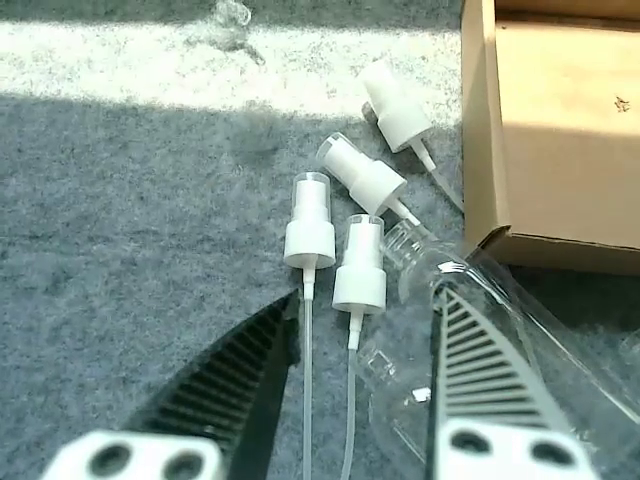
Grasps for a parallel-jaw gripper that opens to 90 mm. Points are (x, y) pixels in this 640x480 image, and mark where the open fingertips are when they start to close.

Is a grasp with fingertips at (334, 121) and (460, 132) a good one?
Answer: No

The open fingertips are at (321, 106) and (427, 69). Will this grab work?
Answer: Yes

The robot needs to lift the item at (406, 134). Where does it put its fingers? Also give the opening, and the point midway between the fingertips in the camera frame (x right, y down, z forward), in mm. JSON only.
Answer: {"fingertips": [[355, 130], [412, 95]], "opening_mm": 35, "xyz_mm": [33, -64, 228]}

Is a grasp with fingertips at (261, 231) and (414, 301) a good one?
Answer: Yes

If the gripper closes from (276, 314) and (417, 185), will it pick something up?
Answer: Yes

